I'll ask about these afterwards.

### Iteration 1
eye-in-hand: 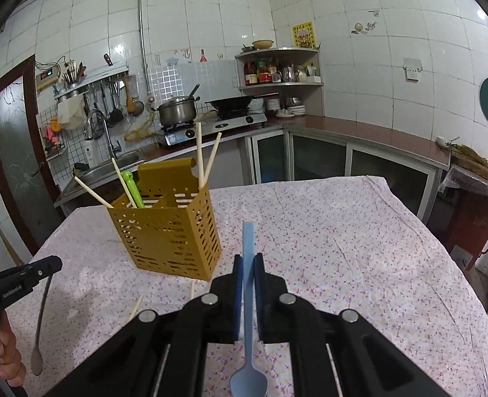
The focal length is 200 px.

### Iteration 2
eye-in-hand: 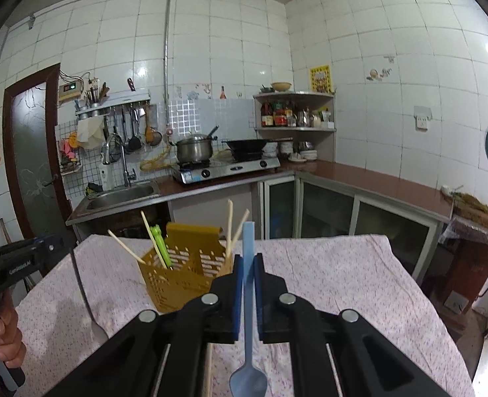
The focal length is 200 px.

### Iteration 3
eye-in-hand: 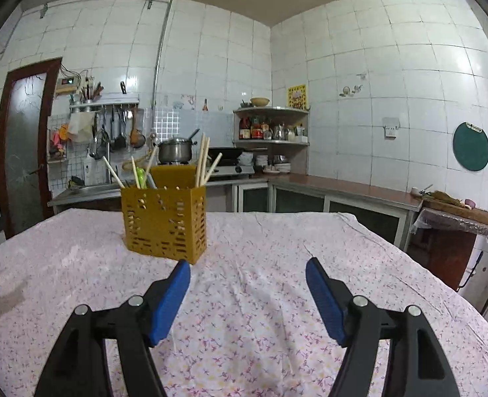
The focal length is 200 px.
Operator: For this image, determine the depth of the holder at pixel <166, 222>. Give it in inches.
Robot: 13.1
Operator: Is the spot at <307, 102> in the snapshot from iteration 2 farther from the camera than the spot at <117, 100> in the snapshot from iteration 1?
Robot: yes
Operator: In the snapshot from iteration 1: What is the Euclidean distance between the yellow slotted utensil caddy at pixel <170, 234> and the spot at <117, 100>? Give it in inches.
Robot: 55.3
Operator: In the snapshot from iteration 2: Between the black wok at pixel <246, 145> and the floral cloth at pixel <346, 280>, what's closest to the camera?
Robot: floral cloth
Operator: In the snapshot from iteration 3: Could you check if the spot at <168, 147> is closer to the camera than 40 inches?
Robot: no
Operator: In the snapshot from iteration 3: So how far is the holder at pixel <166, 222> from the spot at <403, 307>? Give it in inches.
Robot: 15.8
